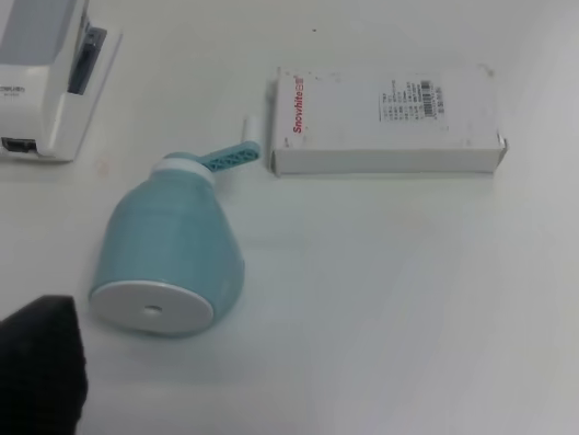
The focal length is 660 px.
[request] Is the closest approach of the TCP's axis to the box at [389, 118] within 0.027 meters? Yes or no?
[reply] No.
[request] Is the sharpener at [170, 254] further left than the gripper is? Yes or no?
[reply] Yes.
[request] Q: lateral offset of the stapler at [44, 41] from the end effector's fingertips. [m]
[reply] Looks like 0.194 meters left.
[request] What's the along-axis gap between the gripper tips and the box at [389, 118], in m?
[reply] Something like 0.328 meters.
